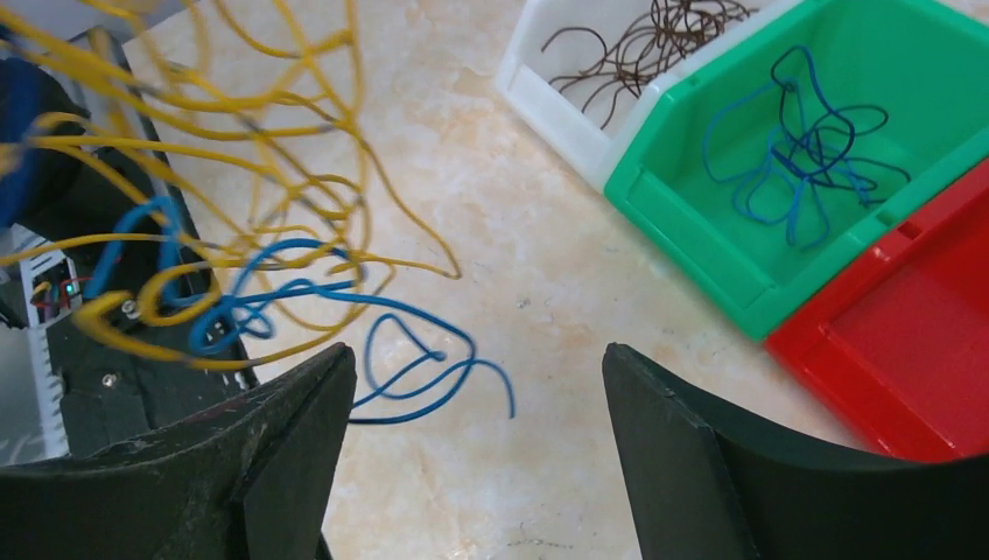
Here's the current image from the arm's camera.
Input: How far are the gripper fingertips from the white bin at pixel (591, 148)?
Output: About 19.5 centimetres.
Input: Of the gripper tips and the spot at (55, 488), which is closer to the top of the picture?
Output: The gripper tips.
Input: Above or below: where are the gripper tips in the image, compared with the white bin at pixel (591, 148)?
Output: Below.
